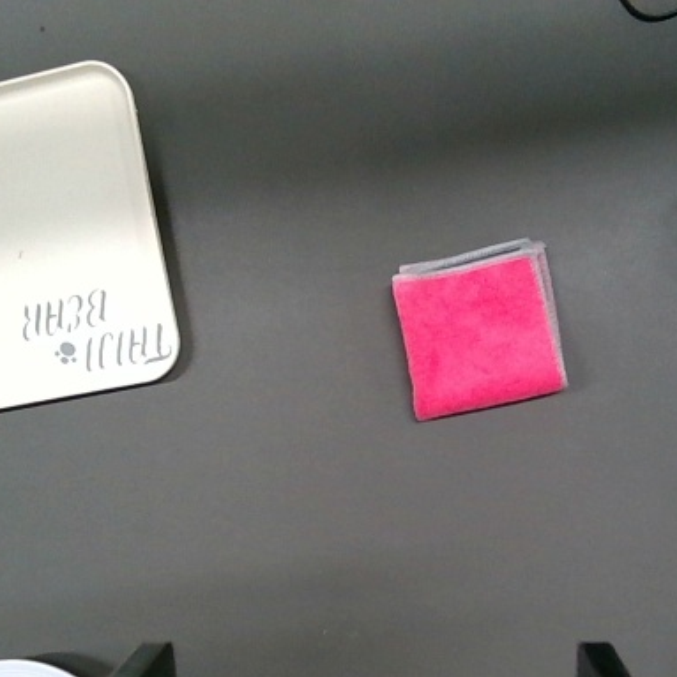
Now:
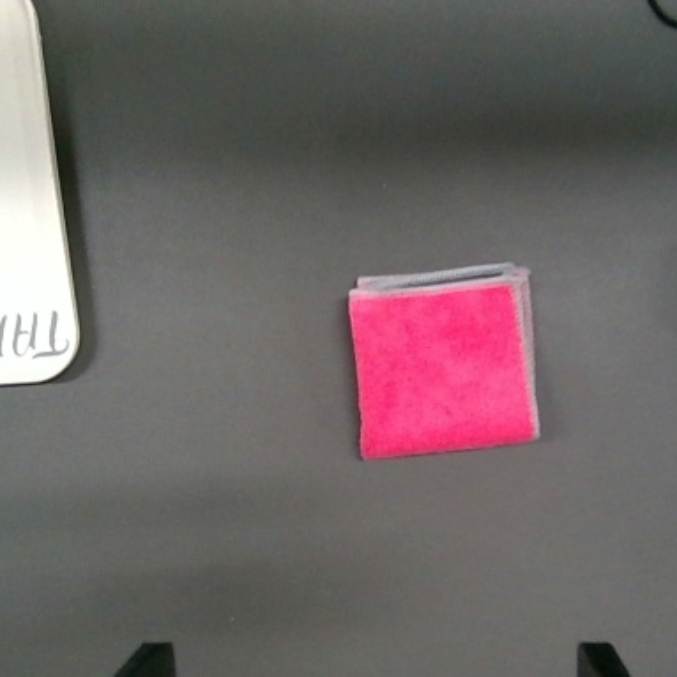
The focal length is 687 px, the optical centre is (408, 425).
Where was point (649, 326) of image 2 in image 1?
[658, 279]
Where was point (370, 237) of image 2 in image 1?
[407, 232]
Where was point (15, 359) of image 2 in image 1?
[131, 366]
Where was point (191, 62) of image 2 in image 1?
[251, 111]
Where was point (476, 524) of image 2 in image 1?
[522, 470]
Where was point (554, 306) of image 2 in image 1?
[570, 272]
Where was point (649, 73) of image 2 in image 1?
[631, 63]
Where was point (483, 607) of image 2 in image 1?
[536, 545]
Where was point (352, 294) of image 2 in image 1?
[395, 279]
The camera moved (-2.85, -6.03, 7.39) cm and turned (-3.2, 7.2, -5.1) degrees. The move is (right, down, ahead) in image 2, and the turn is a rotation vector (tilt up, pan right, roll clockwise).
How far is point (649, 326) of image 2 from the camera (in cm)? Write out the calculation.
Same point in image 1: (658, 279)
Lens distortion: small
Corrected for the turn = (658, 279) rotated by (3.2, -7.2, 5.1) degrees = (580, 263)
Shift in x = 580 − 649 = -69 px
Pixels from centre = 580 − 408 = 172 px
Depth = (focal length × move right − pixels from centre × move ahead) / shift = (687 × (-2.85) − 172 × 7.39) / (-69) = (-1957.95 − 1271.08) / (-69) = -3229.03 / (-69) = 46.8 cm
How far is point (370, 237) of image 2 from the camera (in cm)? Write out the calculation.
Same point in image 1: (407, 232)
Lens distortion: small
Corrected for the turn = (407, 232) rotated by (3.2, -7.2, 5.1) degrees = (339, 185)
Shift in y = 185 − 237 = -52 px
Pixels from centre = 185 − 425 = -240 px
Depth = (focal length × move down − pixels from centre × move ahead) / shift = (687 × (-6.03) − (-240) × 7.39) / (-52) = (-4142.61 − (-1773.6)) / (-52) = -2369.01 / (-52) = 45.6 cm
